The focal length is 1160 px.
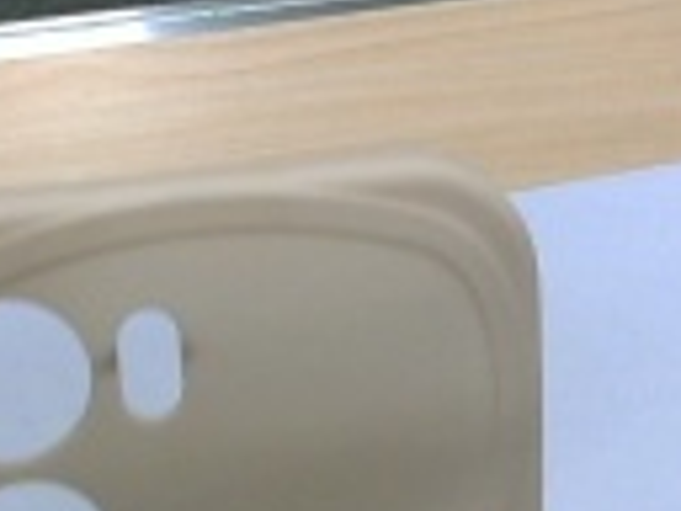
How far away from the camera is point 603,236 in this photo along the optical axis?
313 mm

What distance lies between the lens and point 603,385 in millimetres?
286

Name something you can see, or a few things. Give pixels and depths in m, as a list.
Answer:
- cream phone case [236, 449]: 0.138 m

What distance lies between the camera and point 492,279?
0.14 metres

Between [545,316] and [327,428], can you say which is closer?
[327,428]

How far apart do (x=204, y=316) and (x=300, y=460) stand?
22 mm

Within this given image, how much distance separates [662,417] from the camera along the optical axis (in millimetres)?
283

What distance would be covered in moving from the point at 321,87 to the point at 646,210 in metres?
0.11

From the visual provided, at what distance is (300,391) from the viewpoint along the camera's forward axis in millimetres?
138

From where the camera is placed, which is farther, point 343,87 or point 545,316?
point 343,87

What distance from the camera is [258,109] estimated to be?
0.36 metres

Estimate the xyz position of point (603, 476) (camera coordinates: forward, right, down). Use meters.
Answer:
(0.273, 0.060, 0.050)

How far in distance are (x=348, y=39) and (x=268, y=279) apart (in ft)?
0.86

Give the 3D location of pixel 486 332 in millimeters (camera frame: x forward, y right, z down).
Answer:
(140, 17, 9)

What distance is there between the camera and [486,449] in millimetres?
145

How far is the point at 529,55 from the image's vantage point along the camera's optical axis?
385mm

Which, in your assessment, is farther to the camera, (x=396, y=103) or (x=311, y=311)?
(x=396, y=103)

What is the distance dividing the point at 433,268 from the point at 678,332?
0.585 ft
